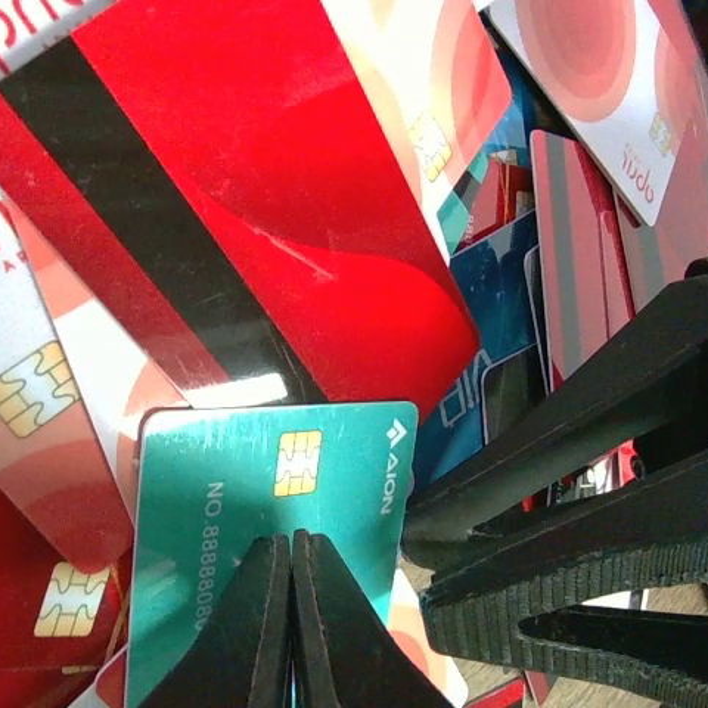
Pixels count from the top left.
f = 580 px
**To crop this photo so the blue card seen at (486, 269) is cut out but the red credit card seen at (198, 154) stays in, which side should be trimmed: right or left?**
Right.

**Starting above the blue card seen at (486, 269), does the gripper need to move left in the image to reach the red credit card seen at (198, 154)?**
Yes.

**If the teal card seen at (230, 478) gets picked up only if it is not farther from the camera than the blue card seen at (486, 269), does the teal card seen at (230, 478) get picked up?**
Yes.

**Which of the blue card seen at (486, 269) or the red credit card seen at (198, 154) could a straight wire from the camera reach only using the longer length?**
The blue card.

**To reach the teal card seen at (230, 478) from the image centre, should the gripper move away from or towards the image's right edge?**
Away from.

